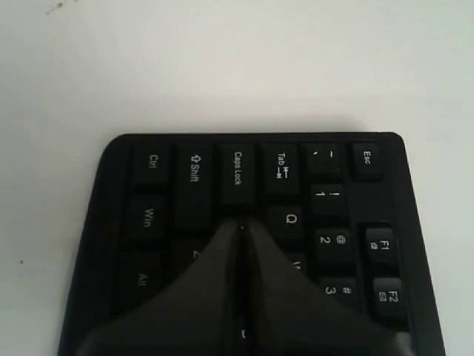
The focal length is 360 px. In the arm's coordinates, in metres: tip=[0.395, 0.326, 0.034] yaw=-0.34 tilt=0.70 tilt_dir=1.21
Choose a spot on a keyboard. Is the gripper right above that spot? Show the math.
Keyboard: pixel (331, 196)
Going straight down, the gripper lands at: (236, 272)
Offset right in the image ~ 0.038 m
Offset up in the image ~ 0.030 m
Image right, in the arm's axes = (cos(yaw), sin(yaw)) = (cos(-0.34), sin(-0.34)) = (0.943, -0.333)
Image up, in the arm's axes = (-sin(yaw), cos(yaw)) = (0.333, 0.943)
Move = offset right * image right + offset up * image up = 0.038 * (0.943, -0.333) + 0.030 * (0.333, 0.943) = (0.046, 0.016) m
Goal = tip + move = (0.395, 0.326) + (0.046, 0.016) = (0.441, 0.342) m
Distance to move = sqrt(0.046**2 + 0.016**2) = 0.049 m
Lined up (within 0.02 m)? 0.049 >= 0.02, so no
